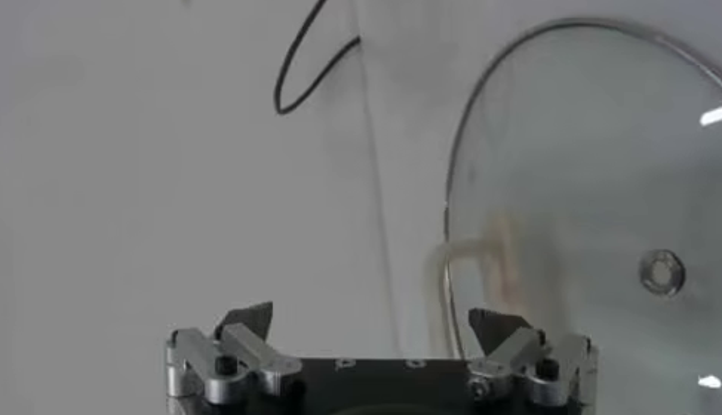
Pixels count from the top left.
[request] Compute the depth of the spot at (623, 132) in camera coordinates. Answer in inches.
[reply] 7.7
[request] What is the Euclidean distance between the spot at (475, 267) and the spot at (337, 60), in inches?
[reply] 14.9
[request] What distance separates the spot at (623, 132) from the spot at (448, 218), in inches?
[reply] 7.4
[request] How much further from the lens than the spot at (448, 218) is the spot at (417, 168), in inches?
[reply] 3.0
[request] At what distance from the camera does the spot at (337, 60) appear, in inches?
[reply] 24.4
